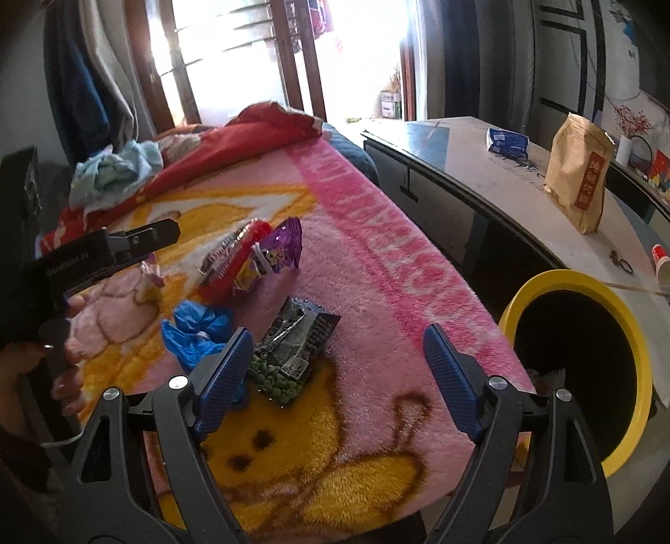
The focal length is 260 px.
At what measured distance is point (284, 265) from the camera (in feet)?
0.722

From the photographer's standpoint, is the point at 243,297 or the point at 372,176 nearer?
the point at 243,297

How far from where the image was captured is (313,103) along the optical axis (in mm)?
1439

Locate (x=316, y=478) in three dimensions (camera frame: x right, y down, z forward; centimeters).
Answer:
(-1.1, 12.3, 11.2)

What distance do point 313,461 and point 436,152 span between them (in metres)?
0.832

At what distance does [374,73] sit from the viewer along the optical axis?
207.6 centimetres

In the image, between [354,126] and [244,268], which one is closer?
[244,268]

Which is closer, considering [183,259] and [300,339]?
[300,339]

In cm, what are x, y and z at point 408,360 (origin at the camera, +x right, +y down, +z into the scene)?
(4.9, 6.3, 16.1)

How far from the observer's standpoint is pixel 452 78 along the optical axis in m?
1.255

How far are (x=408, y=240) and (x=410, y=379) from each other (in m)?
0.136

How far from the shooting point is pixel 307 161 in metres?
0.409

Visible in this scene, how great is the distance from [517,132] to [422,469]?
222.9 cm

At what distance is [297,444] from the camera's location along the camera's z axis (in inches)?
5.06

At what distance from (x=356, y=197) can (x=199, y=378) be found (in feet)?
0.896

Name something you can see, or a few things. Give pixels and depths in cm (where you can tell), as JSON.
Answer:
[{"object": "pale desk", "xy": [481, 168], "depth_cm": 62.5}, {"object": "blue packet", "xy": [506, 142], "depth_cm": 67.2}, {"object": "tan paper bag", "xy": [580, 188]}]

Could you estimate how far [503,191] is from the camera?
533 mm

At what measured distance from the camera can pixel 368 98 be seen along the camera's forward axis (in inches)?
95.05
